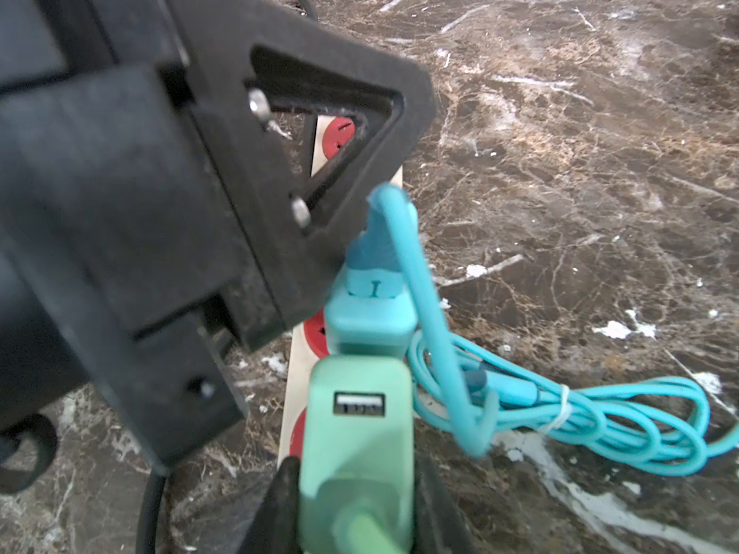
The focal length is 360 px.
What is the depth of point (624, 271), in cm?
16.7
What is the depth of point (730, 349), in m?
0.148
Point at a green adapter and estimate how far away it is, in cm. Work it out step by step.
Pixel: (359, 425)
Edge pixels: (302, 456), (412, 458)
Apparent span = √((412 − 302)² + (458 − 456)²) = 110 px
True span ≈ 2.4 cm
Distance from the camera = focal length × true span ÷ apparent span = 360 × 2.4 ÷ 110 = 7.9 cm
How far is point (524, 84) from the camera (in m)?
0.222
